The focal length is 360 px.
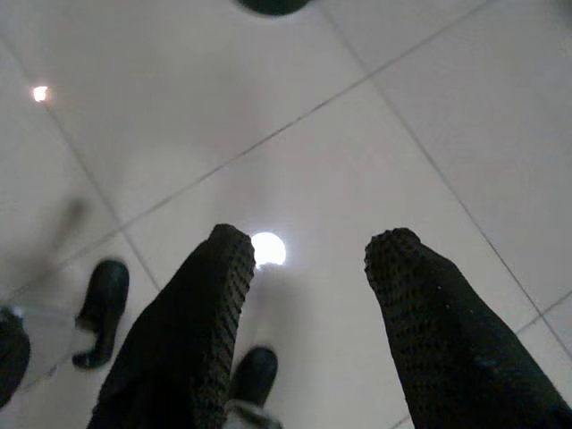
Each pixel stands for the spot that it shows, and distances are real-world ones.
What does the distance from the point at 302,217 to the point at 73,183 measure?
1.328 feet

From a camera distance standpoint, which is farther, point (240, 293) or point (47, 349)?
point (47, 349)

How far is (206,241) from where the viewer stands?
0.087m

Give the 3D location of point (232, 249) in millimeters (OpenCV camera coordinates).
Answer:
(-12, 9, 86)

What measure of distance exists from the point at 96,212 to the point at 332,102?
46.7 cm

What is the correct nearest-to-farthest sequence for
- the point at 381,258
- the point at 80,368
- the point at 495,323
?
the point at 495,323
the point at 381,258
the point at 80,368

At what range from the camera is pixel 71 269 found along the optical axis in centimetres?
62.0

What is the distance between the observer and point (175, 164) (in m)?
0.651

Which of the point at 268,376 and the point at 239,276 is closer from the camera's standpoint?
the point at 239,276

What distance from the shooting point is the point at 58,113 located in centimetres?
65.9

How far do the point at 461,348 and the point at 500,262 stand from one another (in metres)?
0.688

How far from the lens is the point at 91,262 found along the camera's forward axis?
624 millimetres

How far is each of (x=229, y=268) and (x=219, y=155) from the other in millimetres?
599

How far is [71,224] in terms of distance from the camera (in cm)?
62.8

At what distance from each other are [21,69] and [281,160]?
51.1 cm

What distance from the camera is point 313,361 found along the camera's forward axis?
0.603 metres

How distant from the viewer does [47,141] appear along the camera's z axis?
2.127 feet

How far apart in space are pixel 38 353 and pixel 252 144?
1.438ft

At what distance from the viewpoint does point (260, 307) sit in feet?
2.024

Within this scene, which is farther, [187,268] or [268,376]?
[268,376]

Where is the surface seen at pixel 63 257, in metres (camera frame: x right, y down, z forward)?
(-0.376, 0.077, 0.620)

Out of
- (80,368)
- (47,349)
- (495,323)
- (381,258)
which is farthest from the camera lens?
(80,368)

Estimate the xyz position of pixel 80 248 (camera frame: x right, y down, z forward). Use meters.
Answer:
(-0.349, 0.060, 0.624)
